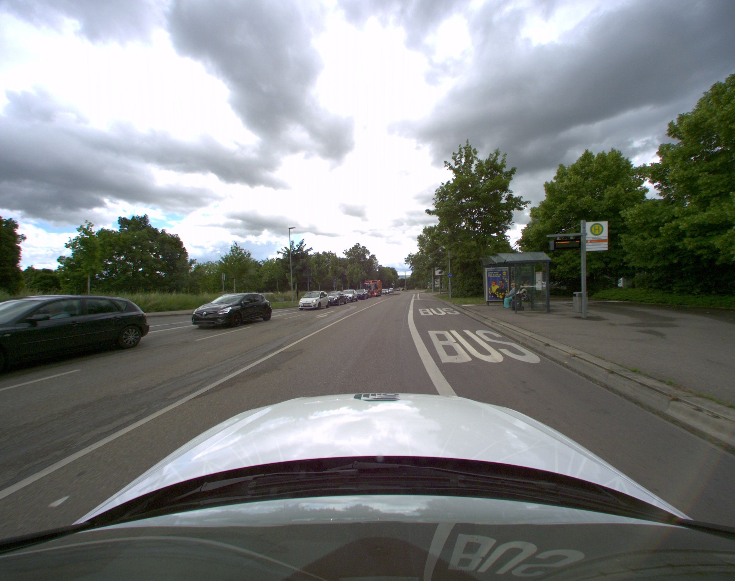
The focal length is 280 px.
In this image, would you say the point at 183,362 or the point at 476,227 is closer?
the point at 183,362

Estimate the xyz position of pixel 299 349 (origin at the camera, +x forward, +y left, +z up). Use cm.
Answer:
(679, 182, -148)

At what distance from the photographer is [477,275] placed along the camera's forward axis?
83.1 feet

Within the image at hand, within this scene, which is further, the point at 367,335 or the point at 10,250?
the point at 10,250

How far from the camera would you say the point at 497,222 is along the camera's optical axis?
20058mm

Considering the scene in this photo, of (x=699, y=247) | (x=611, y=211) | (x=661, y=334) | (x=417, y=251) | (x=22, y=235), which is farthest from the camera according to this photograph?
(x=417, y=251)

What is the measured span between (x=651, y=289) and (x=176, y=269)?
3965 cm

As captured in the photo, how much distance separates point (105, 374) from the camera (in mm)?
4930

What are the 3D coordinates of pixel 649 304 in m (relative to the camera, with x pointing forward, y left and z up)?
(14.16, -14.24, -0.78)

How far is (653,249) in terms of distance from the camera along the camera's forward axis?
1472cm

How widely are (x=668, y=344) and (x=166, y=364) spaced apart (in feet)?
34.0

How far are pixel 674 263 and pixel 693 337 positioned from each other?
12505 mm

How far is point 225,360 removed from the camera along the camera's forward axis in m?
5.86

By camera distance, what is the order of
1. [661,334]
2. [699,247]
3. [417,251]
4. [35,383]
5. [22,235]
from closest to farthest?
[35,383], [661,334], [699,247], [22,235], [417,251]

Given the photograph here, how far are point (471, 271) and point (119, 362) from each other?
79.9 feet

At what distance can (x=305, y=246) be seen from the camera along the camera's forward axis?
105 feet

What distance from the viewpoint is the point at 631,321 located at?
853 centimetres

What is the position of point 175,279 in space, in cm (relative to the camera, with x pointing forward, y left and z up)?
(2942, 2103, 101)

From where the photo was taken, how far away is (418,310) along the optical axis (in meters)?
16.5

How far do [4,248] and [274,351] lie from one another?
26286 mm

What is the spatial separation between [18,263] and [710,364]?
113 ft

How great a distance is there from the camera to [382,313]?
15.7 metres

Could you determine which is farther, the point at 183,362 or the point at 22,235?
the point at 22,235
